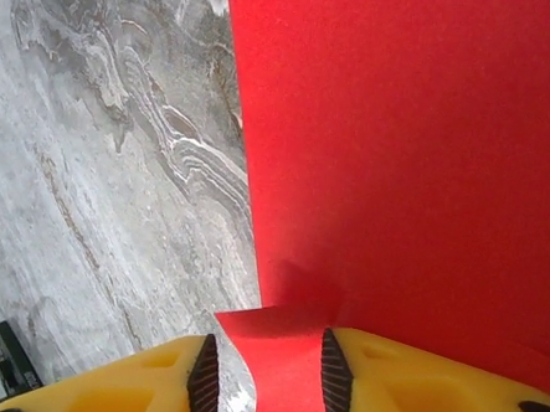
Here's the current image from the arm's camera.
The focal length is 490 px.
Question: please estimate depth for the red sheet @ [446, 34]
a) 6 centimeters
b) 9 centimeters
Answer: a

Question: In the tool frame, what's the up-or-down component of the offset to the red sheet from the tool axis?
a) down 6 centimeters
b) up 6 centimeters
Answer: b

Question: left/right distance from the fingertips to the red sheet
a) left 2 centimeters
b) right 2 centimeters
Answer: b

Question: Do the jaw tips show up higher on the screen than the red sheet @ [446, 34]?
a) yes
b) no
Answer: b

